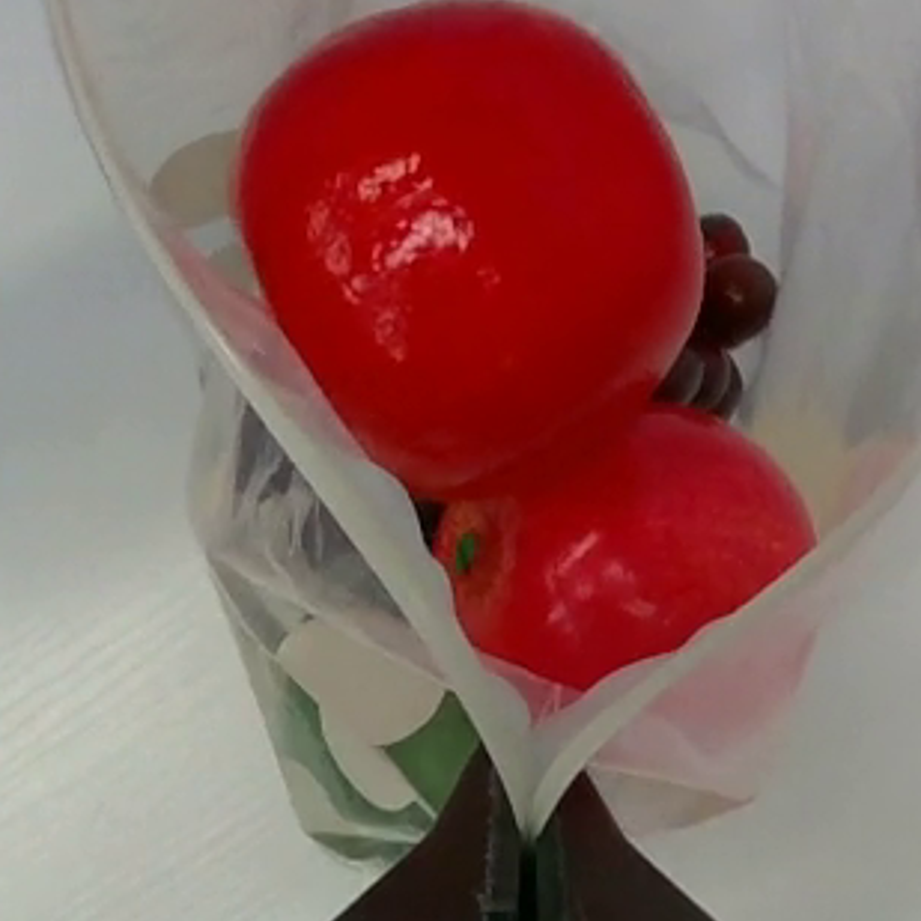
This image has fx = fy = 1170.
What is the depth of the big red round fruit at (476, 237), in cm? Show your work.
Real size ≈ 7.3 cm
Endpoints: (366, 18), (581, 447)
Apparent size = √((581 − 366)² + (447 − 18)²) = 480 px
Depth = focal length × real size ÷ apparent size = 1170 × 7.3 ÷ 480 = 17.8 cm
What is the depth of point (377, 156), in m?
0.168
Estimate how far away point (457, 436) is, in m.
0.176
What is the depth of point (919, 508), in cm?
38.0
